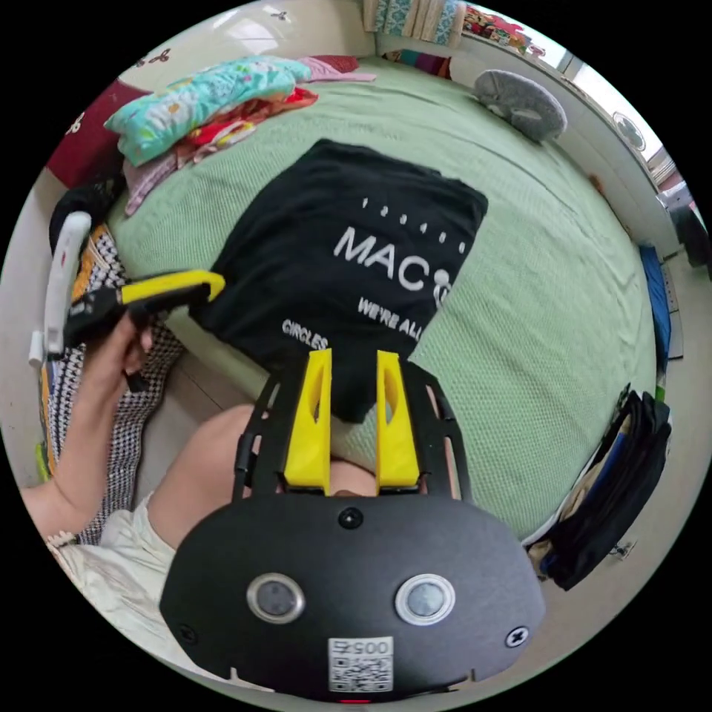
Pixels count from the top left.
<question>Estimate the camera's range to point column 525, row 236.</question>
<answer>Roughly 24.3 cm.</answer>
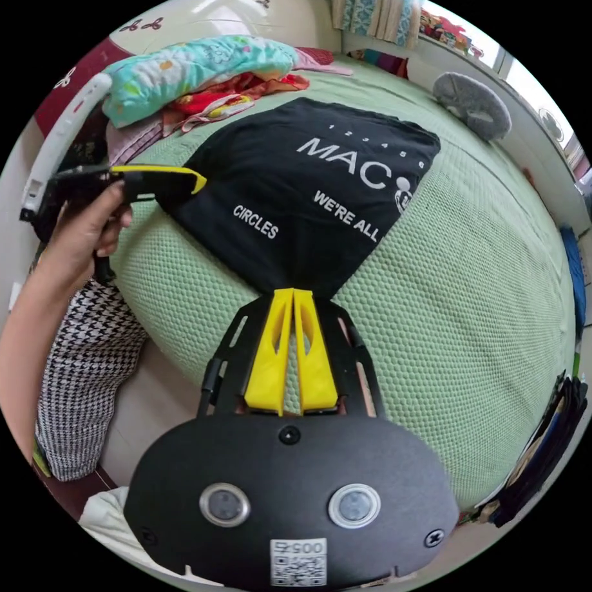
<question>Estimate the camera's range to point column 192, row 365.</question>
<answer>Roughly 17.0 cm.</answer>
